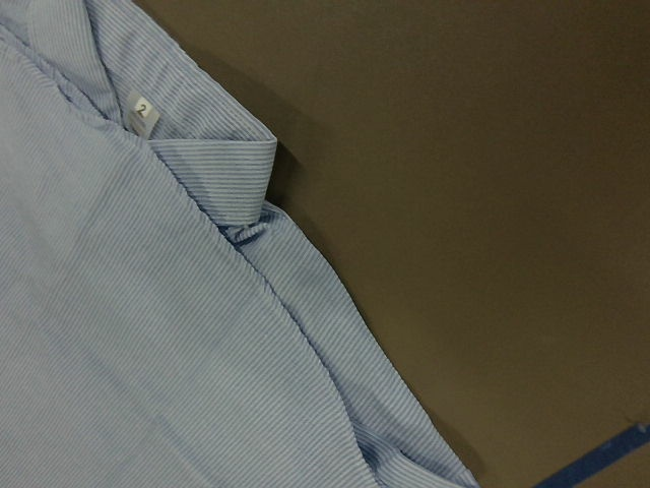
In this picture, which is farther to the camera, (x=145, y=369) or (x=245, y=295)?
(x=145, y=369)

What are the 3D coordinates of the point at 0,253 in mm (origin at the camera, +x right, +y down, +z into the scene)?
(-230, 8, 331)

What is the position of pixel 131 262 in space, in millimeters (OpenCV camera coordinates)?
(-118, 12, 285)

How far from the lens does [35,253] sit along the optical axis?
0.319 metres

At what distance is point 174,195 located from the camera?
0.266m

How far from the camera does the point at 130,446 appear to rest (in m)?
0.310

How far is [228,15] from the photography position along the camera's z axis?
0.828ft

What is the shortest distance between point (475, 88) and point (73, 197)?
0.245 meters

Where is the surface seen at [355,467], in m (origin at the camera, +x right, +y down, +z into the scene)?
(0.016, 0.122, 0.256)

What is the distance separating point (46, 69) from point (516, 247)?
28.7cm

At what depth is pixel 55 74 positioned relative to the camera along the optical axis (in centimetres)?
28.0

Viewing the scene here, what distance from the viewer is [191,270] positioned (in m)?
0.272

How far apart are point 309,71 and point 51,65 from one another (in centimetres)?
16.2

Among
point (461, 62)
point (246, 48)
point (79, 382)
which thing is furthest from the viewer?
point (79, 382)

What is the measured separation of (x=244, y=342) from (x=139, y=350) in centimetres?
7.6

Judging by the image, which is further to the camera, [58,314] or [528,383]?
[58,314]

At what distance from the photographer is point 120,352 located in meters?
0.300

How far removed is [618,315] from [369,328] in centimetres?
11.8

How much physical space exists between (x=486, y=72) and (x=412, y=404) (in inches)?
6.75

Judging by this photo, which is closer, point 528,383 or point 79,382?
point 528,383

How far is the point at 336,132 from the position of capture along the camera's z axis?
24.4 centimetres

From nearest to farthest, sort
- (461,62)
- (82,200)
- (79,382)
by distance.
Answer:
(461,62), (82,200), (79,382)

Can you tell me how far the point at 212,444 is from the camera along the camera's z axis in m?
0.290
